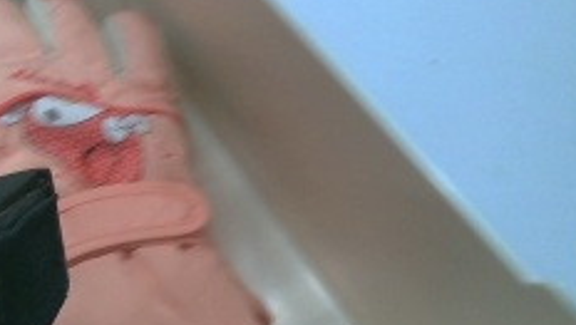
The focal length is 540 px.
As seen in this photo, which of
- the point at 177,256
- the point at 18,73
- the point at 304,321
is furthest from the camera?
the point at 304,321

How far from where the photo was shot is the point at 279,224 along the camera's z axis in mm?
271

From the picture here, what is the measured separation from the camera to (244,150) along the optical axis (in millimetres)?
271

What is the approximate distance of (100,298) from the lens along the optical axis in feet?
0.532

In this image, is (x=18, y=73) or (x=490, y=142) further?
(x=490, y=142)

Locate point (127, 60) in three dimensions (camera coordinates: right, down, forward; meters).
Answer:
(-0.064, -0.040, 0.219)

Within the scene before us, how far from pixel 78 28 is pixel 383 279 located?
0.159 meters

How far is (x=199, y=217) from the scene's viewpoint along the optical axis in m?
0.190

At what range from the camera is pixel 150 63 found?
221 mm

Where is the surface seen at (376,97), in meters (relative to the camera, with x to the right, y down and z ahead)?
(0.051, -0.037, 0.316)

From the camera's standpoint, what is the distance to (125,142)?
0.647ft

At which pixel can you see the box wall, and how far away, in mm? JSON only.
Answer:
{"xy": [363, 214], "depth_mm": 201}

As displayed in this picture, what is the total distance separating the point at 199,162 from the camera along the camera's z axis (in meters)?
0.287

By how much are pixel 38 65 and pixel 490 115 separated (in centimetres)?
23.6

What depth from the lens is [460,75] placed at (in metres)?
0.327

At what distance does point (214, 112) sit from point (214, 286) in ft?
0.401

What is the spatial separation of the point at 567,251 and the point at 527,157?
57 mm

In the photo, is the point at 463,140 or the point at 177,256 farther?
the point at 463,140

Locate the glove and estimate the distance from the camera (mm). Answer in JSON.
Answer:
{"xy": [103, 276], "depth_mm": 166}
